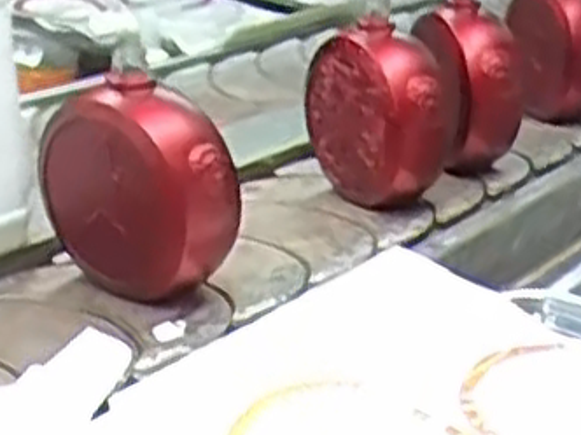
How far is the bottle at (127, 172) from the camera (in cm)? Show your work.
Opposite edges: (138, 71), (138, 301)
True span ≈ 15.2 cm
Span in the image = 301 - 71 = 230 px
Focal length ≈ 1100 px
Distance from the camera = focal length * true span / span in the image = 1100 * 15.2 / 230 = 72.7 cm
